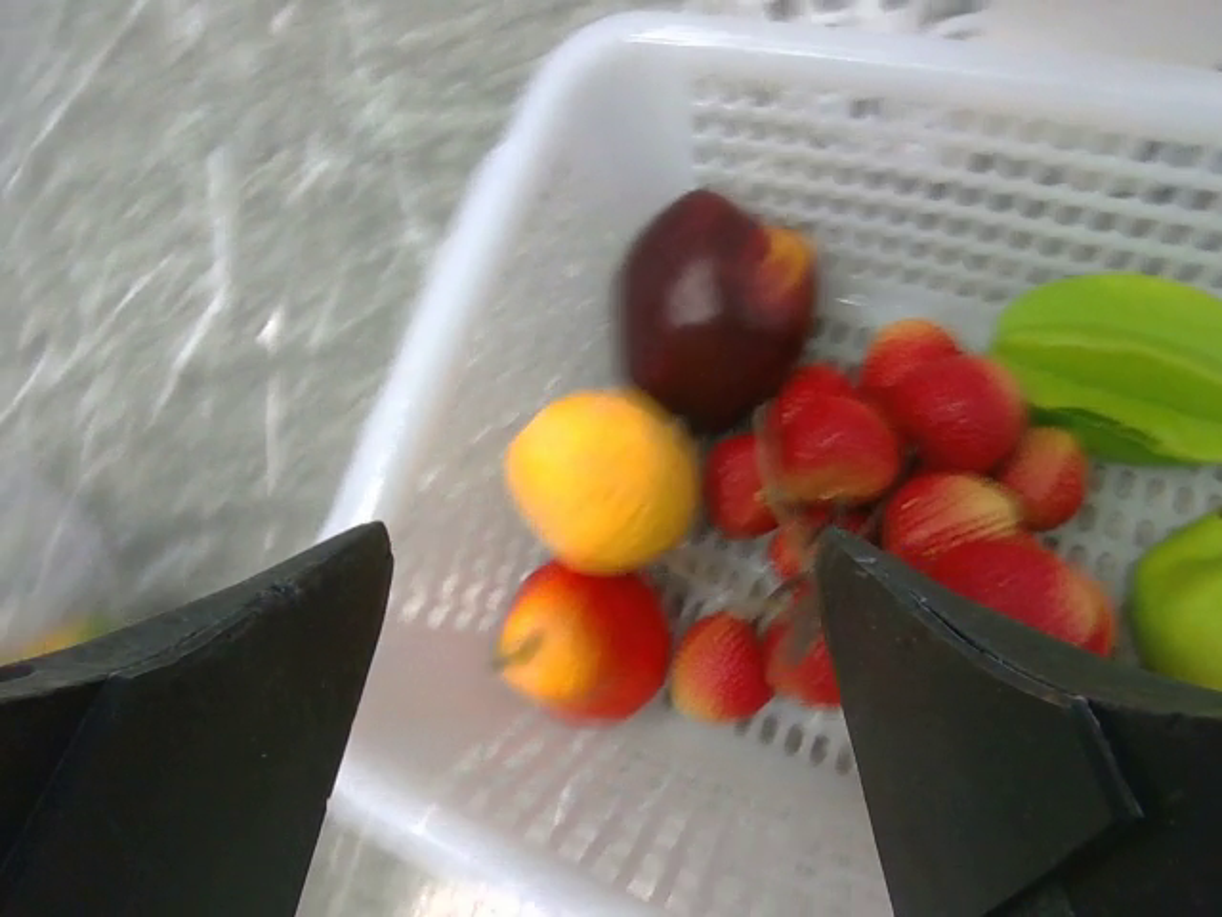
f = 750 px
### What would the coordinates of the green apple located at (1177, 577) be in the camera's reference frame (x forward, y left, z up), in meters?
0.222, -0.165, -0.037

